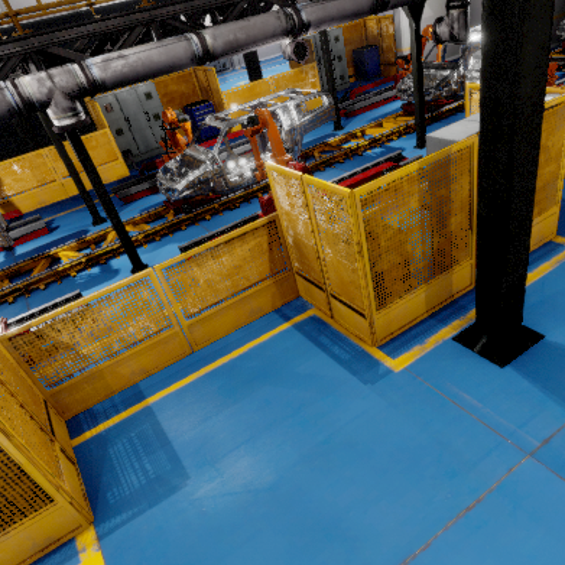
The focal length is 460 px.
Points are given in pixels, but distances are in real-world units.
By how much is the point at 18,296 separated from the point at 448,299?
8854 millimetres

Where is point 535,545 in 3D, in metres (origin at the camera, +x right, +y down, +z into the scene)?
(2.20, 2.29, 3.55)

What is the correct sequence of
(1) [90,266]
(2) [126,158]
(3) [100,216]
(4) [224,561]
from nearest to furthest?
1. (4) [224,561]
2. (1) [90,266]
3. (3) [100,216]
4. (2) [126,158]

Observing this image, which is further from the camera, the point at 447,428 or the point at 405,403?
the point at 405,403

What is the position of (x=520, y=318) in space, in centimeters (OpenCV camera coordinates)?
(302, 46, 553)

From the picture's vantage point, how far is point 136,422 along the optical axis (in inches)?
244

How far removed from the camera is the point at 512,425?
4641 millimetres

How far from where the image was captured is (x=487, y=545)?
366 cm

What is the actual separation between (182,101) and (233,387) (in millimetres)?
15173

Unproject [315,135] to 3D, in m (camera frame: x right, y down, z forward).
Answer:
(1.19, -4.74, 16.02)

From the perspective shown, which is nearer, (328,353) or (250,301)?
(328,353)

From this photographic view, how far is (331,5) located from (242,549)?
969 centimetres

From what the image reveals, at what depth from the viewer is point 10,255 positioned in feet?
41.9

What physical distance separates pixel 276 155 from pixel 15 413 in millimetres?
7244

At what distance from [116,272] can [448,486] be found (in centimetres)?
831

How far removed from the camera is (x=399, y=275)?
6.05 meters

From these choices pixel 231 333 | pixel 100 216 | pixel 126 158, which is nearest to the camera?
pixel 231 333

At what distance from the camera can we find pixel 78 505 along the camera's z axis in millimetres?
4858

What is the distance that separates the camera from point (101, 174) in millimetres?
16387

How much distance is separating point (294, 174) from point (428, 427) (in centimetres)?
354

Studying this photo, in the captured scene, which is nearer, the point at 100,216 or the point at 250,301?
the point at 250,301

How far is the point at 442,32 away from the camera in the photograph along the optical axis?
463 inches

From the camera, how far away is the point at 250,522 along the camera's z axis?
176 inches
